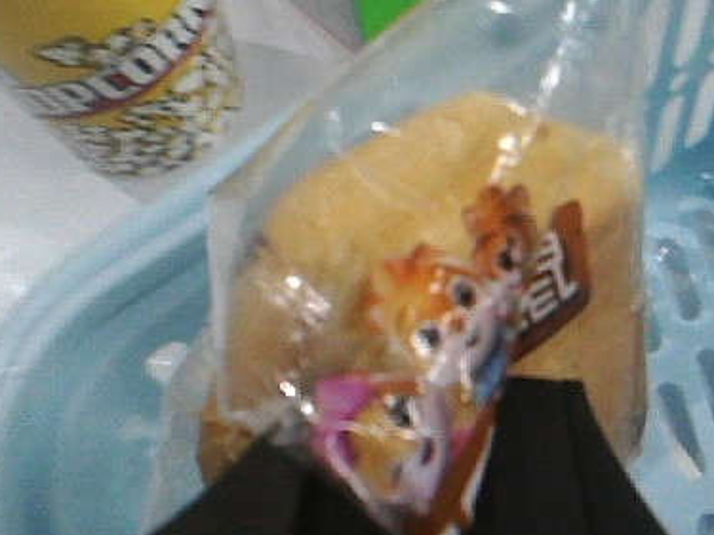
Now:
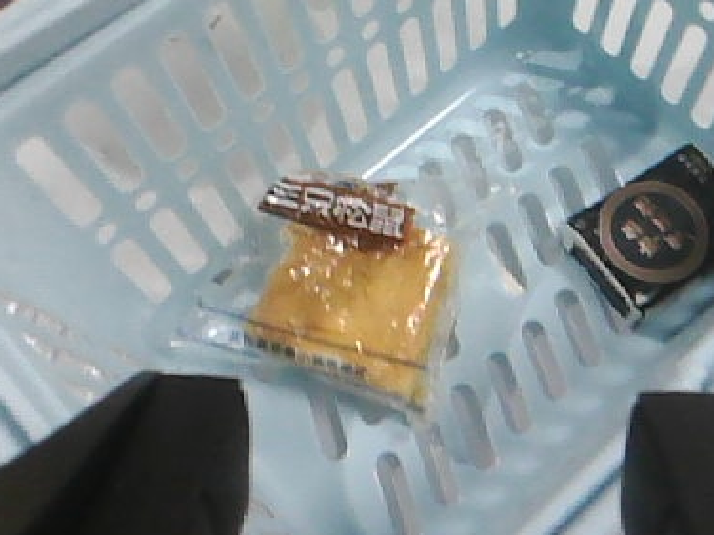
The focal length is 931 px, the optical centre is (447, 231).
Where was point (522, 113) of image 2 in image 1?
[701, 246]
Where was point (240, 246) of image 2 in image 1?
hidden
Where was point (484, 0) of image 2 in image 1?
[678, 124]
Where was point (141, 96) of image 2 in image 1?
hidden
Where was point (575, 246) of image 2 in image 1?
out of view
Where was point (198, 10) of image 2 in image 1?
hidden
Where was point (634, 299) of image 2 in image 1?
out of view
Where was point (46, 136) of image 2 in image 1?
[193, 332]
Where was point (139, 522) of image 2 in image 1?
on the gripper
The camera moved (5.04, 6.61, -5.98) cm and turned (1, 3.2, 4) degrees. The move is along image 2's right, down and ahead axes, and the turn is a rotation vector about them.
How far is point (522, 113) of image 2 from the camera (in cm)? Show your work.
In image 1: (701, 246)
Lens distortion: small
Without the rotation = (701, 246) rotated by (-1, -3.2, -4) degrees = (647, 246)
Disparity in y = 246 - 113 = 133 px
Pixels from centre = 246 - 231 = 15 px
Depth = (focal length × move down - pixels from centre × move ahead) / disparity = (931 × 6.61 - 15 × (-5.98)) / 133 = (6153.91 - (-89.7)) / 133 = 6243.61 / 133 = 46.9 cm
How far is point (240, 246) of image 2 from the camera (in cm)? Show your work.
In image 1: hidden, so can't triangulate
Estimated depth ≈ 42.5 cm
